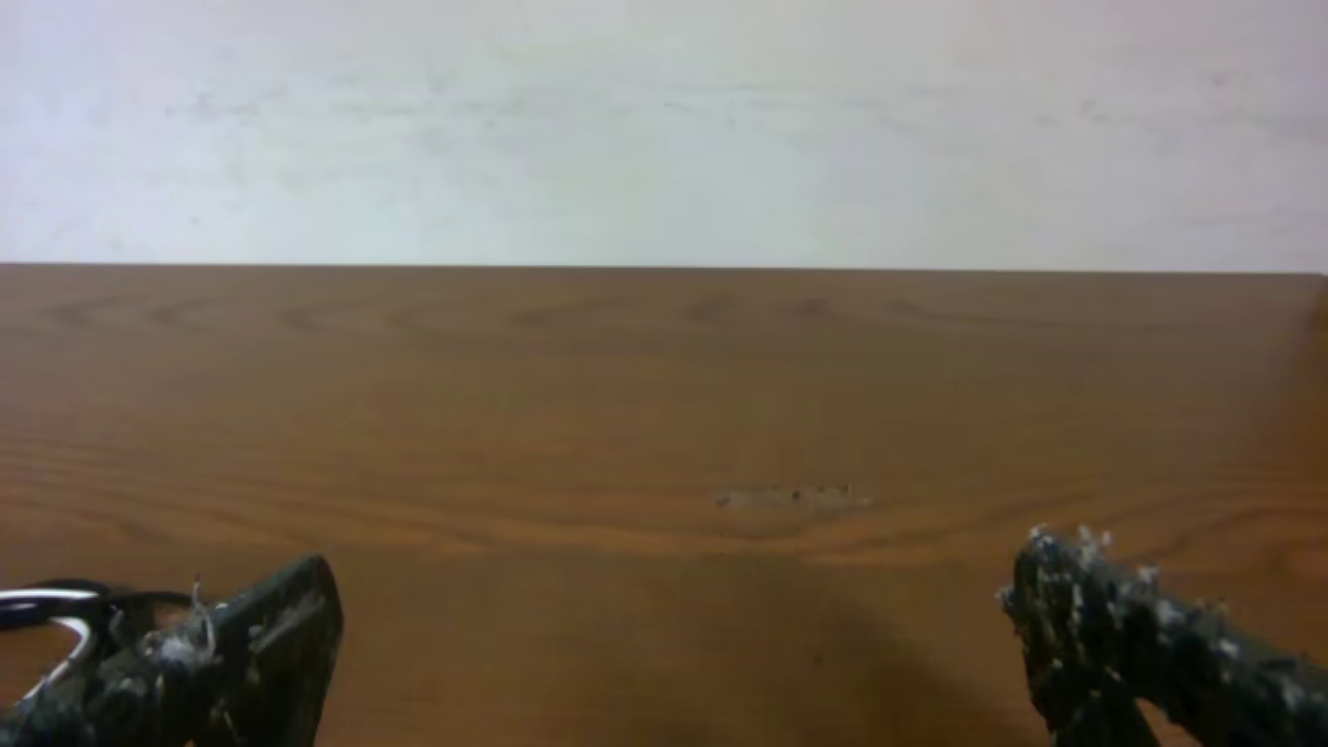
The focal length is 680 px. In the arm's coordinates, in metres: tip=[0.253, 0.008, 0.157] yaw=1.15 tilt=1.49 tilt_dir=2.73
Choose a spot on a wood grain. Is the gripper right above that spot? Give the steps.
Wood grain: at (478, 428)
Going straight down, the gripper lands: below the picture
Gap right in the picture ≈ -0.115 m
Gap up in the picture ≈ 0.273 m
Picture right, in the arm's axes = (cos(yaw), sin(yaw)) = (cos(1.15), sin(1.15)) = (0.408, 0.913)
Picture up, in the arm's axes = (-sin(yaw), cos(yaw)) = (-0.913, 0.408)
Move = gap right × picture right + gap up × picture up = -0.115 × (0.408, 0.913) + 0.273 × (-0.913, 0.408) = (-0.296, 0.006) m
New position = tip + move = (0.253, 0.008) + (-0.296, 0.006) = (-0.043, 0.014) m
Distance to move = √((-0.296)² + 0.006²) = 0.296 m
Lined up (within 0.02 m)? 0.296 ≥ 0.02, so no
